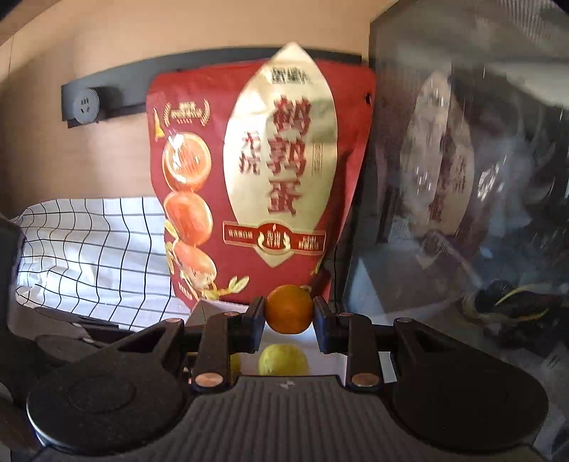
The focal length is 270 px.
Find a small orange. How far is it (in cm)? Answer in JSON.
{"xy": [289, 307], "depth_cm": 12.0}
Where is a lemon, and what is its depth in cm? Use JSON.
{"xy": [279, 358], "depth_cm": 26.9}
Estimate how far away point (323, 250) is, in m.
0.300
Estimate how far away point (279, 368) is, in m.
0.259
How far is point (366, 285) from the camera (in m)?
0.305
